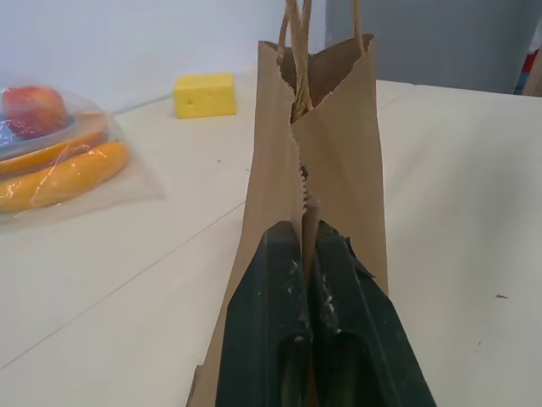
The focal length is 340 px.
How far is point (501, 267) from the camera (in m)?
0.270
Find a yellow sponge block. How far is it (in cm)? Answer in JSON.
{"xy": [205, 94], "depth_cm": 59.2}
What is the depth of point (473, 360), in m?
0.208
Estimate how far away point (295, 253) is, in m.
0.069
